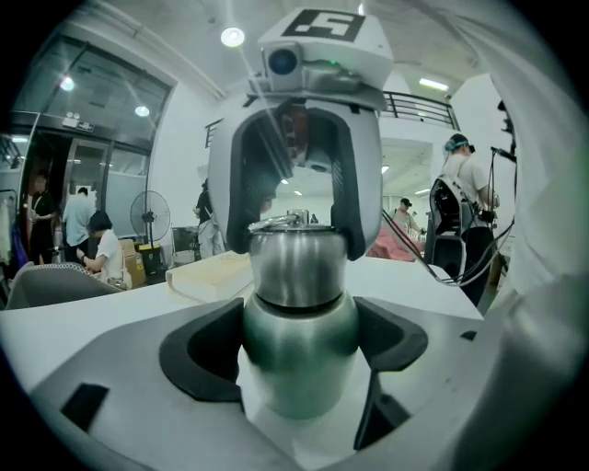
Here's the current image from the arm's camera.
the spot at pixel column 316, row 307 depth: 0.062 m
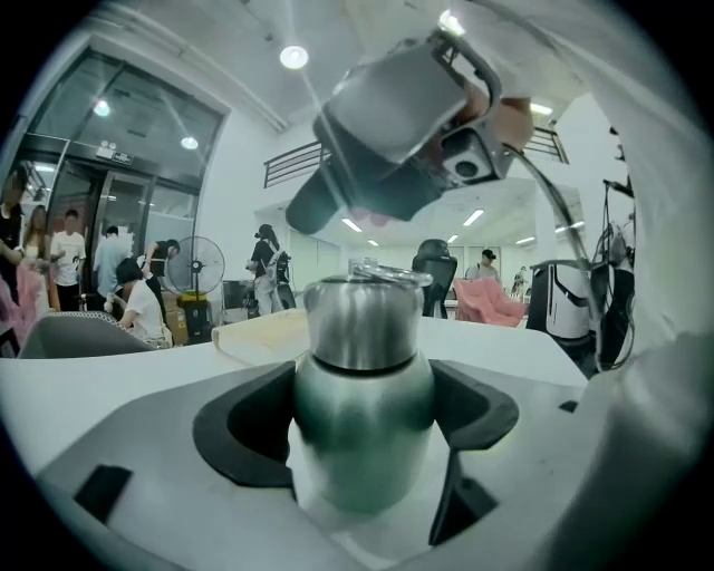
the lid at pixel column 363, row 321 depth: 0.059 m
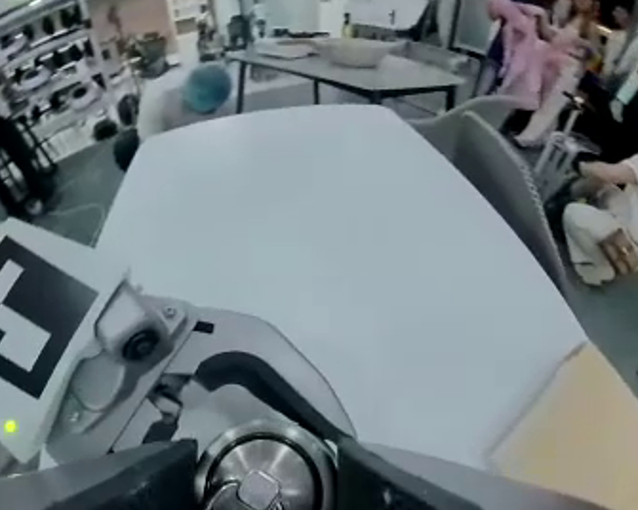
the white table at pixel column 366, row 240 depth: 0.384 m
